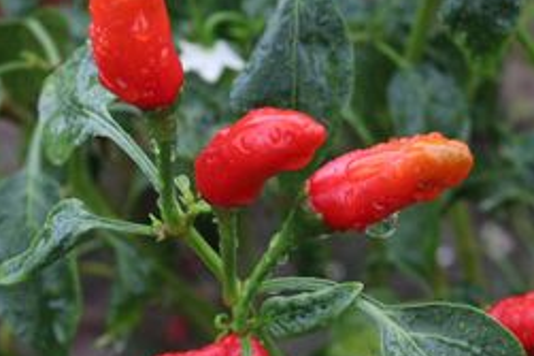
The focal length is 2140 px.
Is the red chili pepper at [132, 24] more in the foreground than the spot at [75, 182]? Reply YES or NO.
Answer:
YES.
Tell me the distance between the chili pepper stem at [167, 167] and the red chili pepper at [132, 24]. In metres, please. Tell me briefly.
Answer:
Best guess: 0.030 m.
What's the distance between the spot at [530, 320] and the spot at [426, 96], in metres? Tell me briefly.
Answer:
Roughly 0.111 m in a straight line.
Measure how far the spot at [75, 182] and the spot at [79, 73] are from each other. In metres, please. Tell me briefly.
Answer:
It comes to 0.129 m.
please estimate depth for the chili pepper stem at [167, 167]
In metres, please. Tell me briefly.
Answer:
I'd estimate 0.435 m.
